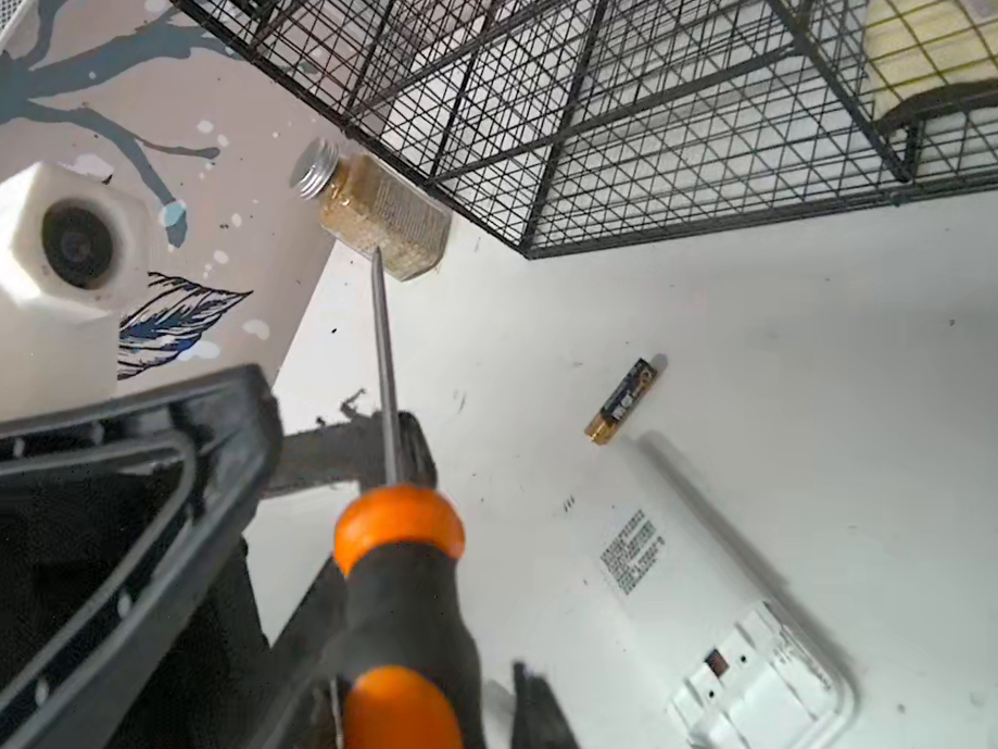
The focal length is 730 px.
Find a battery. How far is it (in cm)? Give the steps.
Location: (638, 381)
Edge pixels: (593, 441), (650, 364)
Size in pixels = sqrt((650 - 593)^2 + (441 - 364)^2) = 96 px
Real size ≈ 4.3 cm
Distance = focal length * real size / size in pixels = 730 * 4.3 / 96 = 32.7 cm
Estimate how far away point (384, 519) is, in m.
0.10
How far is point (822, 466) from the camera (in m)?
0.27
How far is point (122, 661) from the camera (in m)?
0.10
